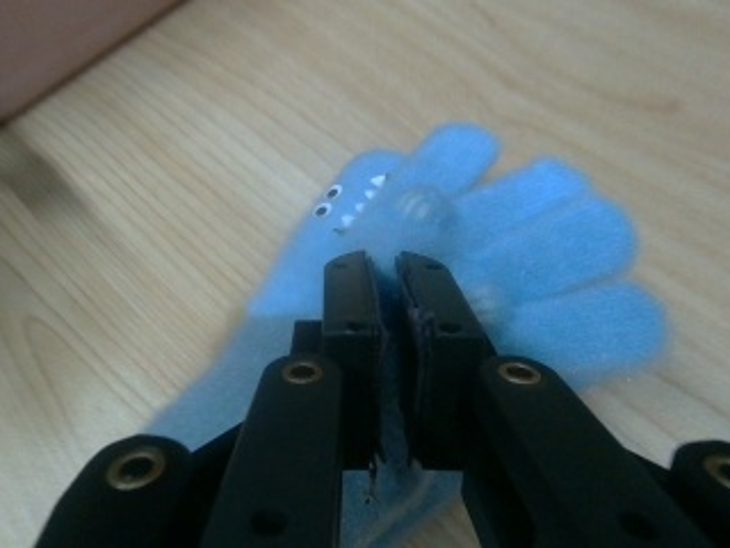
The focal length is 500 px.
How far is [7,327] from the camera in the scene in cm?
16.4

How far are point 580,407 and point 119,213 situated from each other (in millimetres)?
174

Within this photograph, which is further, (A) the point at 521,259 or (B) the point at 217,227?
(B) the point at 217,227

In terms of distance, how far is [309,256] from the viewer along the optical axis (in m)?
0.167

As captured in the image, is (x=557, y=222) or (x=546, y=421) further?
(x=557, y=222)

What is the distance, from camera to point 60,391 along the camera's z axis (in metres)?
0.154

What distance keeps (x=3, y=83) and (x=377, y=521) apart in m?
0.219

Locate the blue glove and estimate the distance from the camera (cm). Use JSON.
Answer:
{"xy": [546, 268], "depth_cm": 15.6}

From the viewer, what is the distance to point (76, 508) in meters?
0.050

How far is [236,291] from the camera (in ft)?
0.551

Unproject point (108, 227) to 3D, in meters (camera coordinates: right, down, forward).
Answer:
(-0.097, -0.018, 0.181)

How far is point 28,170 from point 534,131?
0.669 feet

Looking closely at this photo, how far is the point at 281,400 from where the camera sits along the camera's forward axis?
6.6 centimetres

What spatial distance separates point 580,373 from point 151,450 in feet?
0.377

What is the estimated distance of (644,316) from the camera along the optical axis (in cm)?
15.5

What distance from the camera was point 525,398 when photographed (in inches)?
2.65

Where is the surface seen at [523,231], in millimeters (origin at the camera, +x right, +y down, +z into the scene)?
(51, -14, 165)
